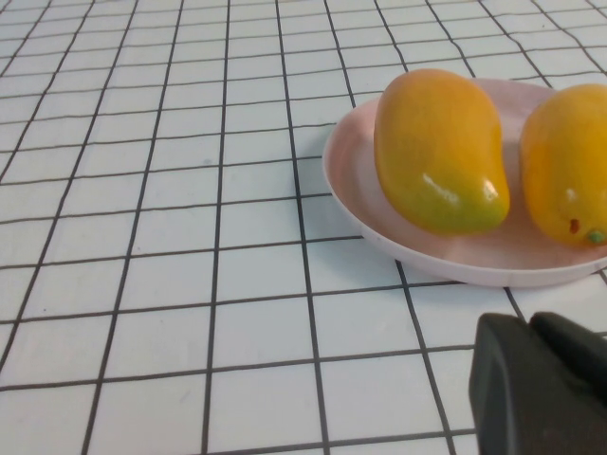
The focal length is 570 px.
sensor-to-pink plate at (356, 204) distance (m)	0.333
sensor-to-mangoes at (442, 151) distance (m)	0.279
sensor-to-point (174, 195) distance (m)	0.357
